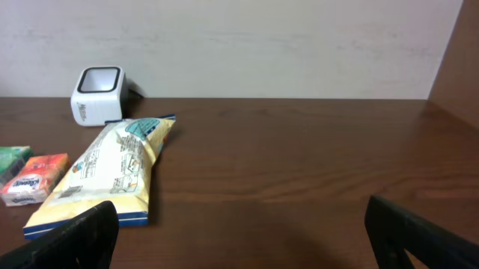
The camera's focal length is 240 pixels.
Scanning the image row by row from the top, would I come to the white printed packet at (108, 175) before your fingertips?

Yep.

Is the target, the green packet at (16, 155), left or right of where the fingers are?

Left.

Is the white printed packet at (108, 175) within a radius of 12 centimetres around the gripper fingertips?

Nope.

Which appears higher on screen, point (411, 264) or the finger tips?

The finger tips.

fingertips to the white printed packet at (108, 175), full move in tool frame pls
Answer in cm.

Left 16 centimetres, then down 10 centimetres, then forward 18 centimetres.

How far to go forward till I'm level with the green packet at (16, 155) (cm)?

About 23 centimetres.

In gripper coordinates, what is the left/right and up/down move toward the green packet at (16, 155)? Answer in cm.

Left 32 centimetres, then down 10 centimetres.

